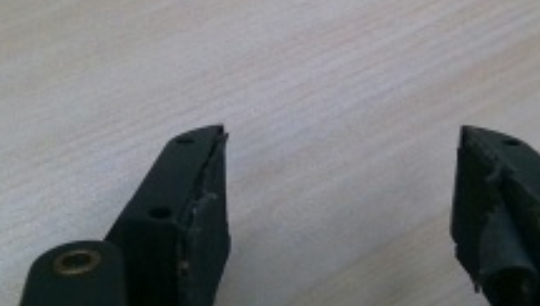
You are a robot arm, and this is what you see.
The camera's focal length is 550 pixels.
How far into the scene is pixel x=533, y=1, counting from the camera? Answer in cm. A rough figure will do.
~16 centimeters
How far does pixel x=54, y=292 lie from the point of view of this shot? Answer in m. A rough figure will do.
~0.06 meters
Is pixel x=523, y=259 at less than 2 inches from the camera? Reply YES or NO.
NO
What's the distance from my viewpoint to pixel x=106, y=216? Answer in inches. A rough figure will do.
~5 inches
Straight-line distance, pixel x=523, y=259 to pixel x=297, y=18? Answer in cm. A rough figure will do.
~9 centimeters
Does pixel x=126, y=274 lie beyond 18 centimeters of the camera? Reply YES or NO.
NO
